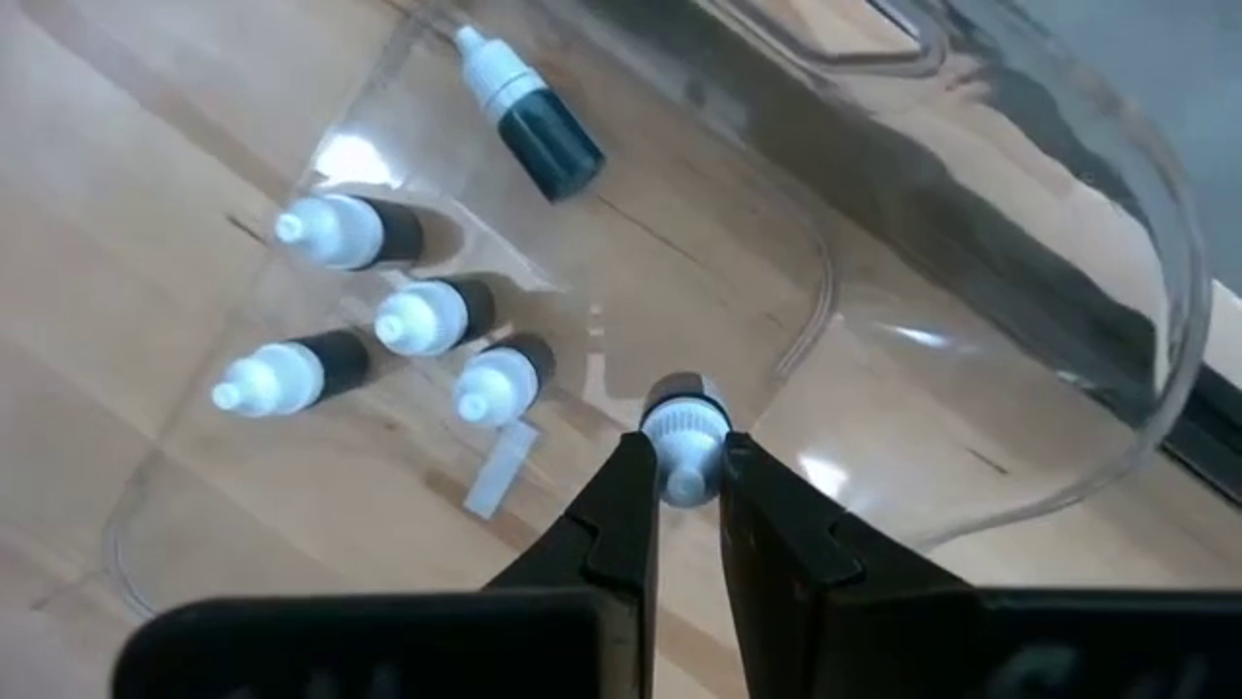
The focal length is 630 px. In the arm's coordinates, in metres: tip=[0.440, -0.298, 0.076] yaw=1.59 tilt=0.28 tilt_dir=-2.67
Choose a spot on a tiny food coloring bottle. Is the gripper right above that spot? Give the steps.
Tiny food coloring bottle: at (684, 432)
Where the gripper would land: (694, 387)
Gap right in the image ≈ -0.001 m
Gap up in the image ≈ 0.006 m, ignoring height (the point only appears below the landing spot because of the viewpoint)
Image right, in the arm's axes = (cos(yaw), sin(yaw)) = (cos(1.59), sin(1.59)) = (-0.019, 1.000)
Image up, in the arm's axes = (-sin(yaw), cos(yaw)) = (-1.000, -0.019)
Move = gap right × image right + gap up × image up = -0.001 × (-0.019, 1.000) + 0.006 × (-1.000, -0.019) = (-0.006, -0.001) m
Goal = tip + move = (0.440, -0.298) + (-0.006, -0.001) = (0.434, -0.299) m
Length of the move = √((-0.006)² + (-0.001)²) = 0.006 m
Lined up (within 0.02 m)? 0.006 < 0.02, so yes
